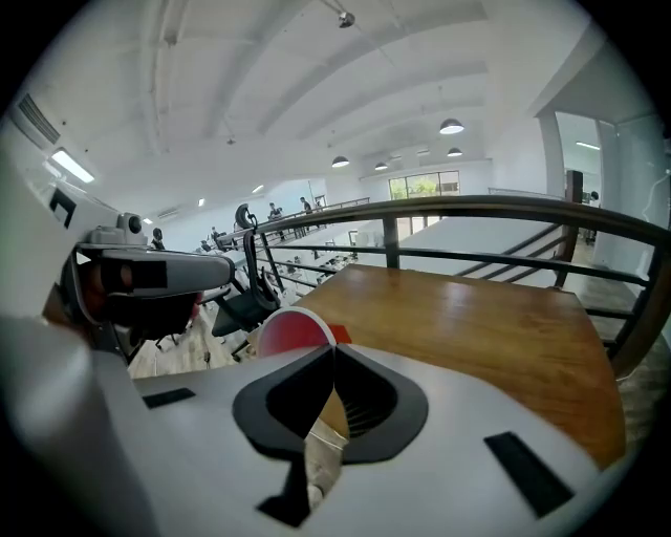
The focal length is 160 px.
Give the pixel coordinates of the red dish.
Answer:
(294,330)

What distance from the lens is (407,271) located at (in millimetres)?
651

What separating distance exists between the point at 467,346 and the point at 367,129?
6.077m

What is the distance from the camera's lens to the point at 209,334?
1643 millimetres

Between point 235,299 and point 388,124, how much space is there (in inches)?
237.13

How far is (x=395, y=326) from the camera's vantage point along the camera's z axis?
1.316 feet

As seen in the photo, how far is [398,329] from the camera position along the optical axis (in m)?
0.388

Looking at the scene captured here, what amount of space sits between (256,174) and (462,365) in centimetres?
584.7

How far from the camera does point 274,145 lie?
405.7 centimetres

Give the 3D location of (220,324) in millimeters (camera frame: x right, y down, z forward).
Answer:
(-850, 435, 1010)

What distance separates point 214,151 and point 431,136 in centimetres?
692.5

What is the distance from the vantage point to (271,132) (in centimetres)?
360.0

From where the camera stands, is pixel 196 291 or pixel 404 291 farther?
pixel 404 291

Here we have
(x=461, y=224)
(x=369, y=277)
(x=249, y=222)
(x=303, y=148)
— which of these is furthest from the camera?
(x=303, y=148)

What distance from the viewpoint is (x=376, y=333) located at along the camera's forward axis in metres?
0.399

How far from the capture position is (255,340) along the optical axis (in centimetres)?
44.7

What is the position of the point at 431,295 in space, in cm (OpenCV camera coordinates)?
(32.6, 9.4, 47.4)

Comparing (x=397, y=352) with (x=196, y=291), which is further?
(x=397, y=352)
